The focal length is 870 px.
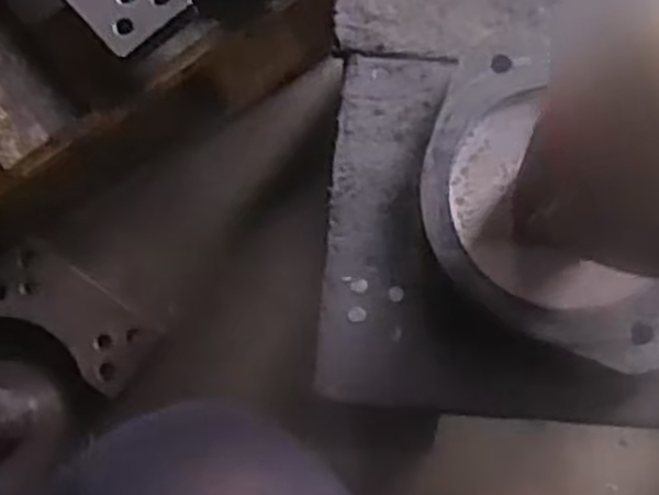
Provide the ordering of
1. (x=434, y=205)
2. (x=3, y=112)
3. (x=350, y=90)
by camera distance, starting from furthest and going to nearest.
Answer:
(x=3, y=112) → (x=350, y=90) → (x=434, y=205)

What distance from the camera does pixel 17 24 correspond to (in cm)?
66.5

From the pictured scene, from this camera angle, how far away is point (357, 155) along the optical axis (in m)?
0.429

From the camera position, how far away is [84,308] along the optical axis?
70.6 centimetres

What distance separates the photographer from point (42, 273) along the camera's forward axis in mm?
714

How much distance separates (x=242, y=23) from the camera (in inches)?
25.64

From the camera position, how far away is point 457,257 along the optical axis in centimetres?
38.8

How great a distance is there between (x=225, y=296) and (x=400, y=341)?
0.333 meters

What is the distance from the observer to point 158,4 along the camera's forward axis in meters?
0.606

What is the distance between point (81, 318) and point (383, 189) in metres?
0.365

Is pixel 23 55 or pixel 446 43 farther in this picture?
pixel 23 55

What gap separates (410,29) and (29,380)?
20.04 inches

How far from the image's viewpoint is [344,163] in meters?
0.429

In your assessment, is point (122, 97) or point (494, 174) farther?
point (122, 97)

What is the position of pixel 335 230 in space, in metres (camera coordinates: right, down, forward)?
(0.003, -0.008, 0.423)

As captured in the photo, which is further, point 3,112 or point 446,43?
point 3,112

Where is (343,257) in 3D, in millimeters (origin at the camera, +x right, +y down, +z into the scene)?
(7, 5, 418)

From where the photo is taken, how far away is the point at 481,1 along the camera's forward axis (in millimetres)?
447

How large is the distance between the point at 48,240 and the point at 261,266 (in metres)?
0.167

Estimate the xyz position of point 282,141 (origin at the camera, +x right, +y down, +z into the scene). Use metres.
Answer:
(-0.038, -0.090, 0.745)

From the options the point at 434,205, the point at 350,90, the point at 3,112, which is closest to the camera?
the point at 434,205

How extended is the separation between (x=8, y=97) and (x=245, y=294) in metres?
0.226

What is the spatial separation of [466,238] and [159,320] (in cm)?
36.9
